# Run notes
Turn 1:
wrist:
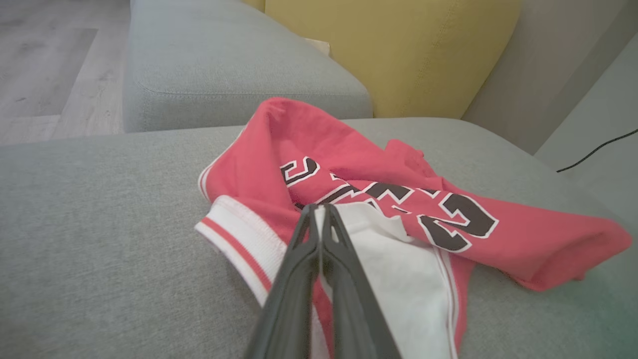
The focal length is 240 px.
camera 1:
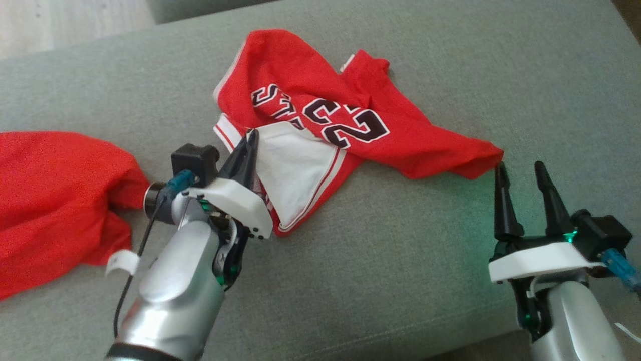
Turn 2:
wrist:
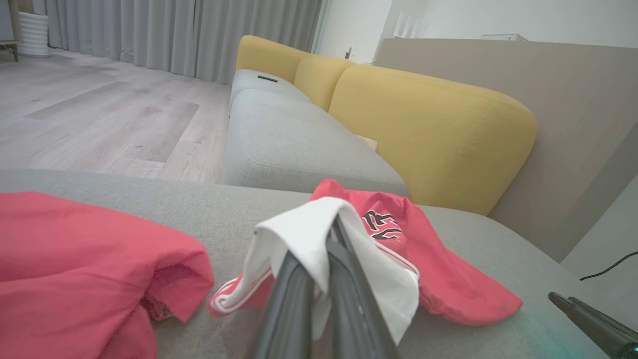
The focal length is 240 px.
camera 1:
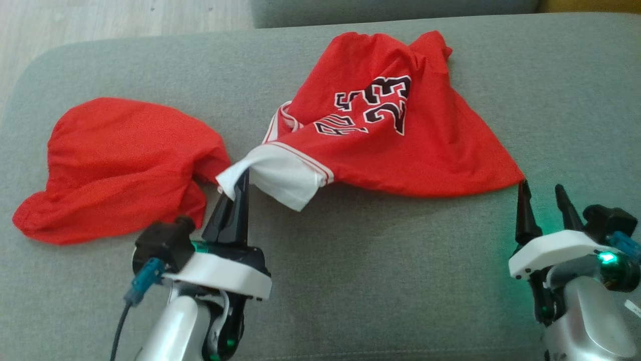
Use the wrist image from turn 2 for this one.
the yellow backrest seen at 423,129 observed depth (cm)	83.2
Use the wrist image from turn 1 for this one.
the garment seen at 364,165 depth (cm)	21.1
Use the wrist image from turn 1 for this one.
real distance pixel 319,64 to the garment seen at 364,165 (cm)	54.3
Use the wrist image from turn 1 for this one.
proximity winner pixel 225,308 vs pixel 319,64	pixel 225,308
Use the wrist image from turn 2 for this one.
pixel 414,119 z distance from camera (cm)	87.7
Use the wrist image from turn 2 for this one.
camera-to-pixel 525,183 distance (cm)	79.7
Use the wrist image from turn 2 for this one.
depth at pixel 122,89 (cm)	192.4
